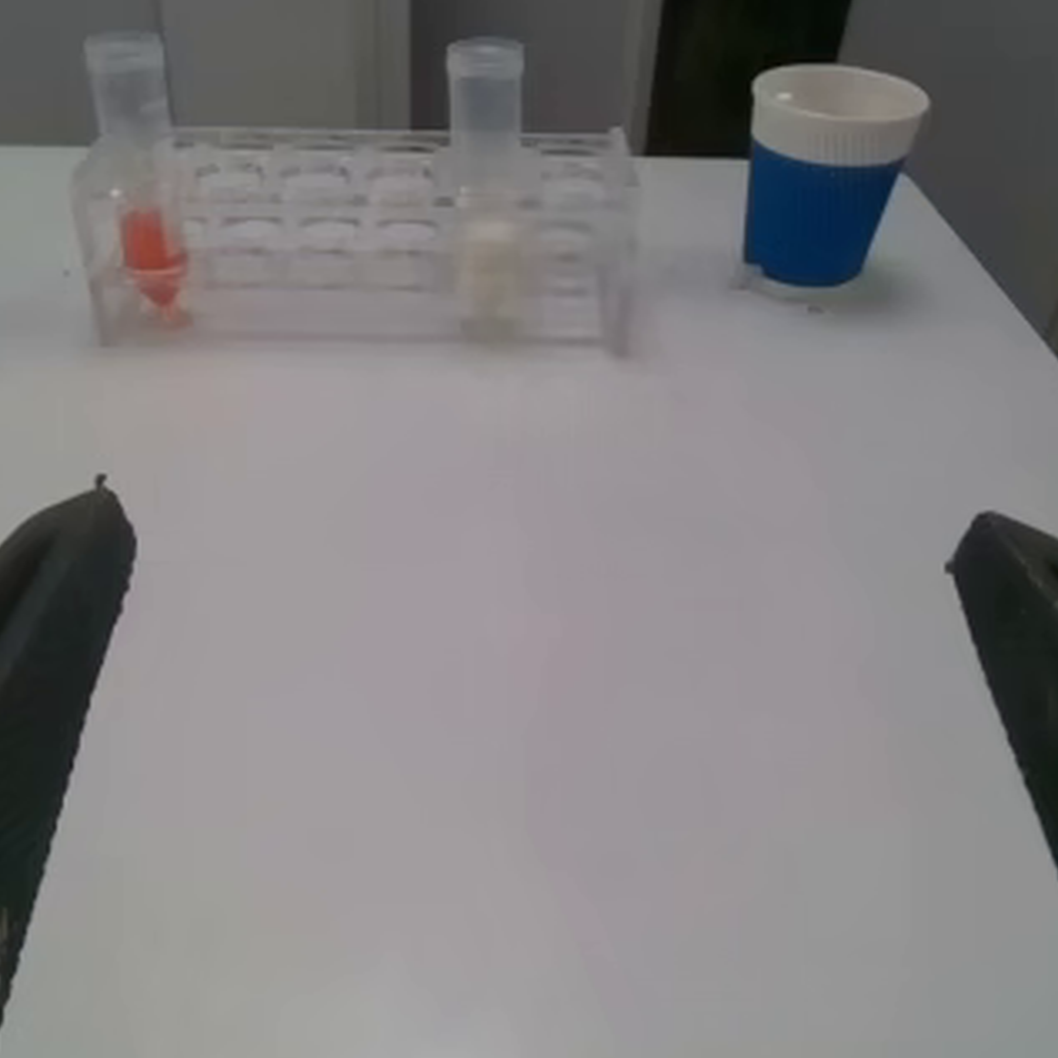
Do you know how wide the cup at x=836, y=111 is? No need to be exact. 6 centimetres
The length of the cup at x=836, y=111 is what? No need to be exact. 10 centimetres
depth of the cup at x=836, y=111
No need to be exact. 49 centimetres
